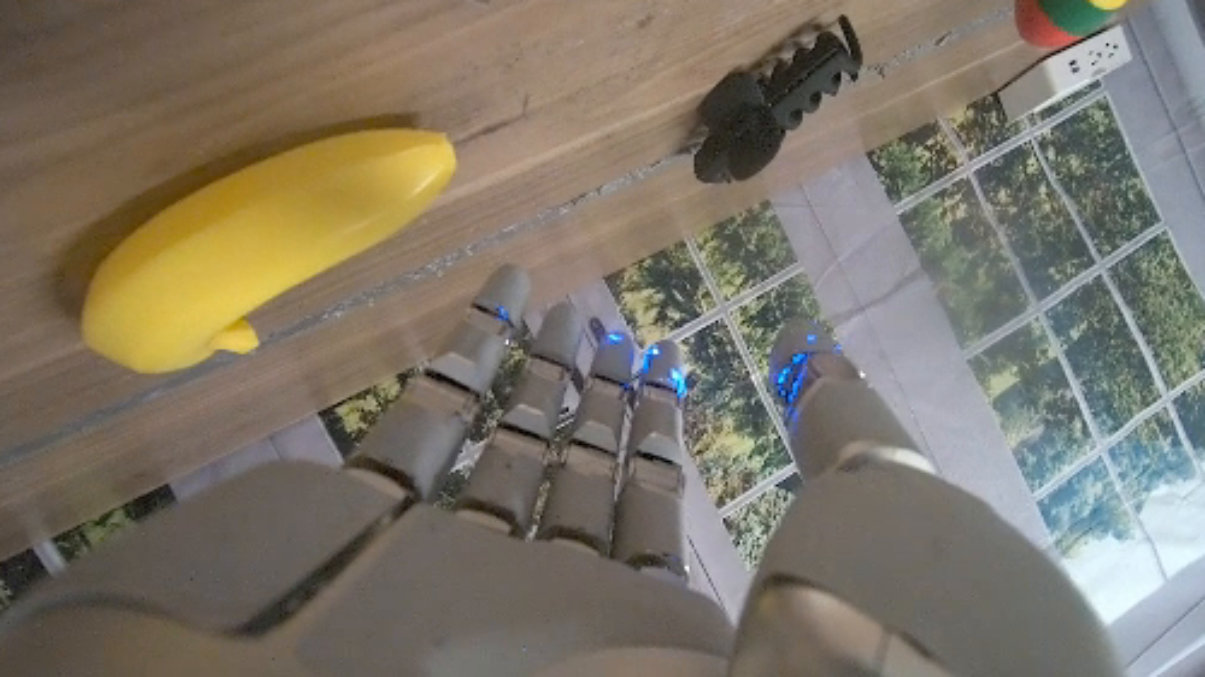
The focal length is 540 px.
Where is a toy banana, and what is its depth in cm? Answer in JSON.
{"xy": [261, 234], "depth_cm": 16.8}
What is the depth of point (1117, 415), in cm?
73.1
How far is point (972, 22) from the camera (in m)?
0.402
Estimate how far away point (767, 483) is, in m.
0.643
